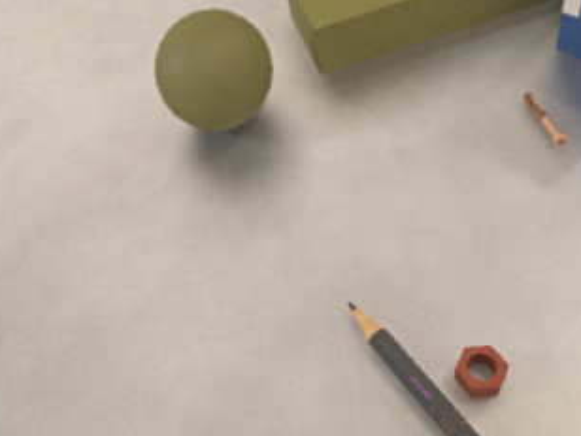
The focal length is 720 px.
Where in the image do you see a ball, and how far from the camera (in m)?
(214,68), 0.319 m

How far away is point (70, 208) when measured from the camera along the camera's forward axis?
0.344 metres

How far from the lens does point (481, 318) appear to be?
27.9 centimetres

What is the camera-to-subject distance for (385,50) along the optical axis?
1.232 ft

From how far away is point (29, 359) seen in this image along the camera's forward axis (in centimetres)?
29.6

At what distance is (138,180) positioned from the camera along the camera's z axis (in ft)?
1.146

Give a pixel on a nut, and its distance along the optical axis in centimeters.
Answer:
(487, 359), 26.4 centimeters

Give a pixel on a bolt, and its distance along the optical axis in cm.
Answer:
(546, 119), 32.9 cm

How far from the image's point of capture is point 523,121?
13.25 inches

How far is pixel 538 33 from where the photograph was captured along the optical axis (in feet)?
1.216

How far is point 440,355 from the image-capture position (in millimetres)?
272
